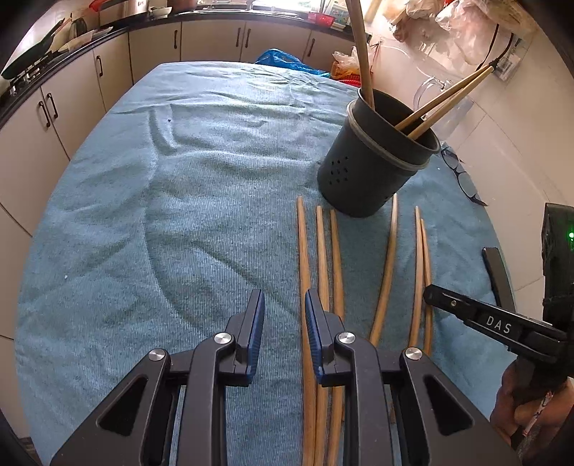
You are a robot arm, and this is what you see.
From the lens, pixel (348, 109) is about 14.8 centimetres away.
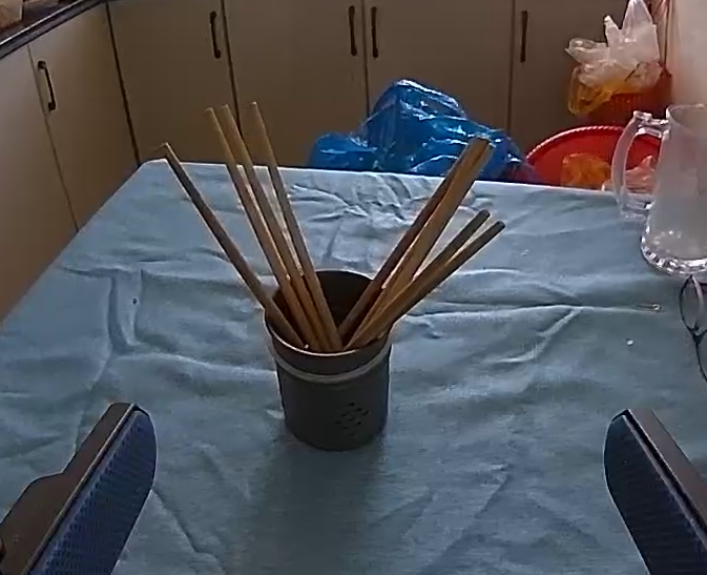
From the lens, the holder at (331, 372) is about 38.4 centimetres away.
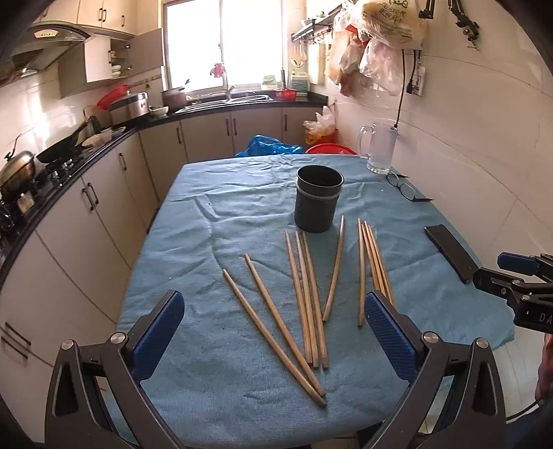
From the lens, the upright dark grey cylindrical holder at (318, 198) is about 33.0 centimetres away.
